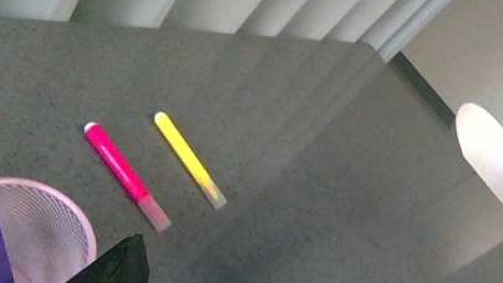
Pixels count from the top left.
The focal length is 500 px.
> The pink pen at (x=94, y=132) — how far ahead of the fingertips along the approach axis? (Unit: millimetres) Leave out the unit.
351
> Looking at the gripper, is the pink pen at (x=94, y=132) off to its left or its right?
left
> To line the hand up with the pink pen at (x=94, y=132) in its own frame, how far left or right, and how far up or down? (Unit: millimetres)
left by 206, then down by 155
